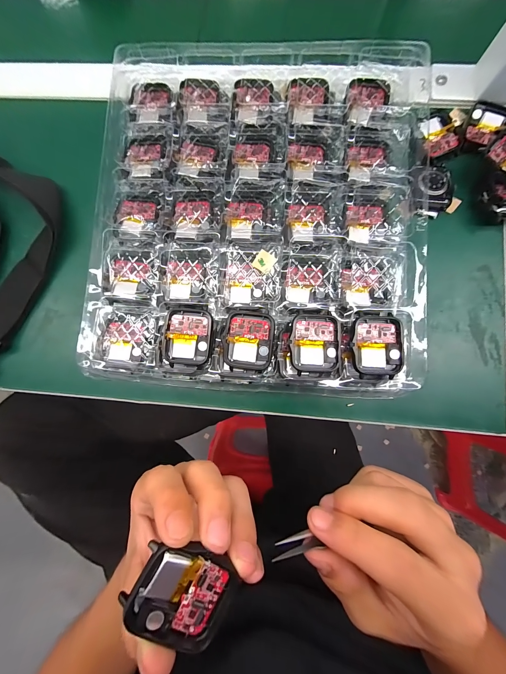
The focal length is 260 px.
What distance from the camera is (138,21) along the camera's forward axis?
0.79m

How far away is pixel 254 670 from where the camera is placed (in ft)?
0.85

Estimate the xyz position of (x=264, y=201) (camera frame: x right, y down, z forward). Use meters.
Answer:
(0.010, -0.116, 0.218)

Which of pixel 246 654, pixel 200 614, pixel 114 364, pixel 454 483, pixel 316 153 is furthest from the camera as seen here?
pixel 454 483

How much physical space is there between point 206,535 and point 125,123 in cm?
32.0

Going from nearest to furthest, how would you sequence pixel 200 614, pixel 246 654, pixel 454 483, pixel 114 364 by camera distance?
pixel 200 614 < pixel 114 364 < pixel 246 654 < pixel 454 483

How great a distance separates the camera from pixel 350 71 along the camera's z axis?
223 millimetres

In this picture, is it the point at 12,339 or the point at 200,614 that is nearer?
the point at 200,614

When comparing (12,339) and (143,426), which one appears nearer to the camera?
(12,339)

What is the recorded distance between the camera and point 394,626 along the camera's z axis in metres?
0.14

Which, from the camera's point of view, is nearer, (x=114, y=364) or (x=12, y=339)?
(x=114, y=364)

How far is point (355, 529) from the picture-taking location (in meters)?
0.13

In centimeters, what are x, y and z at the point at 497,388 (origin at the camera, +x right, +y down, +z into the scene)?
(20.8, 4.4, 21.8)

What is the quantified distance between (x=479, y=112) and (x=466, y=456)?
3.029 feet

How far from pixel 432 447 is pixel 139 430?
104.2cm

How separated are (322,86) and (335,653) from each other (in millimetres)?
557

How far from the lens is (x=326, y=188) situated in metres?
0.21

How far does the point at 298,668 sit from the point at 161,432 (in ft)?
0.94

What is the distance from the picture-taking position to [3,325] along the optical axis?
238 mm

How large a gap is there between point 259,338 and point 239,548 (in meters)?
0.13

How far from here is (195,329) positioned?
7.99 inches

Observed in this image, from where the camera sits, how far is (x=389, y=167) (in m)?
0.21

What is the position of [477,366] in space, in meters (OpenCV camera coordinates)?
(0.193, 0.025, 0.219)
